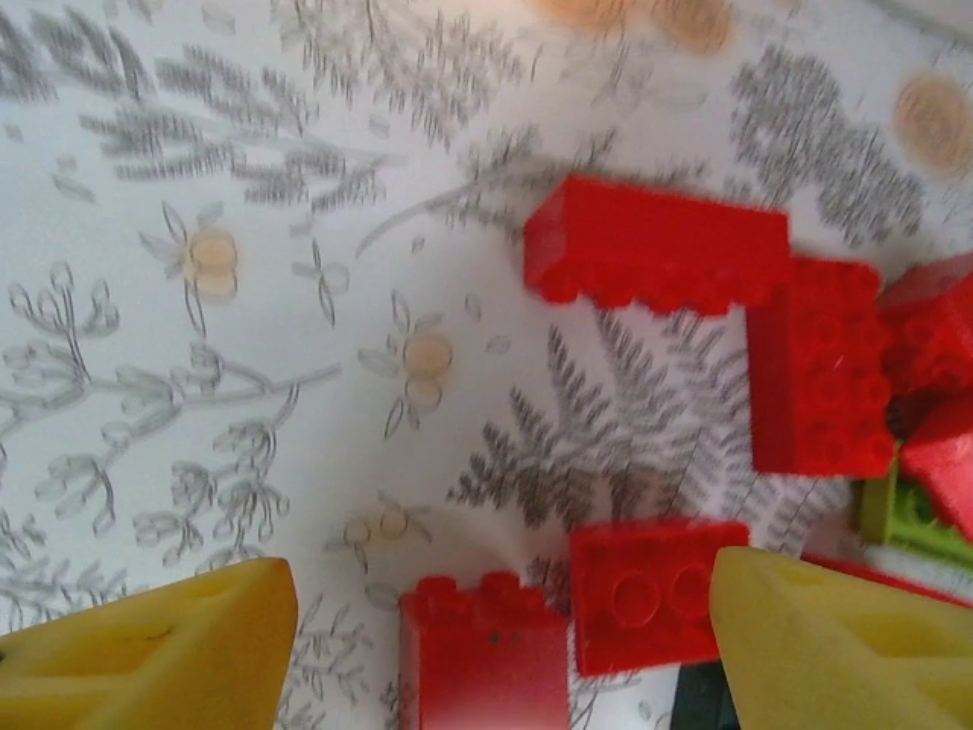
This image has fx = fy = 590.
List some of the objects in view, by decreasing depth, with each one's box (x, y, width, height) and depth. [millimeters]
1. green toy brick: [859, 458, 114, 111], 180 mm
2. red toy brick: [879, 254, 94, 141], 171 mm
3. red toy brick: [746, 257, 148, 221], 161 mm
4. red toy brick: [570, 520, 180, 157], 141 mm
5. red toy brick: [525, 175, 264, 140], 140 mm
6. red toy brick: [400, 572, 169, 158], 121 mm

